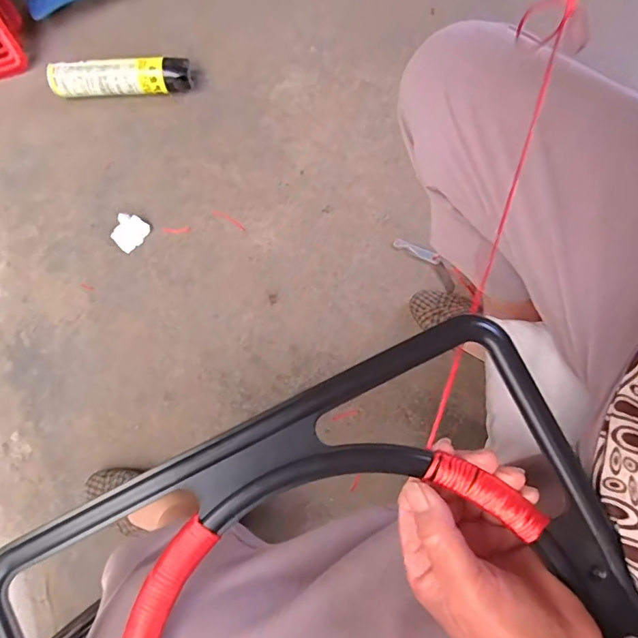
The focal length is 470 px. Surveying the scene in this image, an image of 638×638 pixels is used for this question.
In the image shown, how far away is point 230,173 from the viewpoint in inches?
36.02

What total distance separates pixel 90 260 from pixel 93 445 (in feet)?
1.09

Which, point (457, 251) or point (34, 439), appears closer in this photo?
point (457, 251)

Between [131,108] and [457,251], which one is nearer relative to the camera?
[457,251]

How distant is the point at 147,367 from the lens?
824 mm

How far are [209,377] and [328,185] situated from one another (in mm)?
418

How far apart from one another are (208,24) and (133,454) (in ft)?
2.95

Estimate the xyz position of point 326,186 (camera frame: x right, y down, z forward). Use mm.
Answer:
(14, -251, 888)

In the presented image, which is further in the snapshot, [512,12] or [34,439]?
[512,12]

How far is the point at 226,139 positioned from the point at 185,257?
258 millimetres

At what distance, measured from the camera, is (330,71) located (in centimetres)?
97.2

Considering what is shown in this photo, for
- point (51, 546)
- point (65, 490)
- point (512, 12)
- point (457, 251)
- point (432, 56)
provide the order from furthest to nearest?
1. point (512, 12)
2. point (65, 490)
3. point (457, 251)
4. point (432, 56)
5. point (51, 546)

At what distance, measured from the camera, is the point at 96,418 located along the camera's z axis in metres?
0.81

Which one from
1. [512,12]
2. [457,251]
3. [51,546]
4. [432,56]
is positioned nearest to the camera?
[51,546]

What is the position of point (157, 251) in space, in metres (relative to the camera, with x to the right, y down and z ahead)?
(-0.300, -0.125, 0.874)

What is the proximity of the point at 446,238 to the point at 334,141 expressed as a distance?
0.42 m

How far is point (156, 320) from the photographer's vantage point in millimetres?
841

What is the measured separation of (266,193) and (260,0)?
0.44 metres

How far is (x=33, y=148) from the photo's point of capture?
3.077 ft

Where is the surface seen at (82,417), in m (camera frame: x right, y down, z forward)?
(-0.408, 0.170, 0.809)

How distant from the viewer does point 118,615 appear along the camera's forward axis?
0.29 metres

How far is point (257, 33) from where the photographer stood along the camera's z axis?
3.308 feet

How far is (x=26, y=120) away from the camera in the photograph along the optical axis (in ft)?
3.12
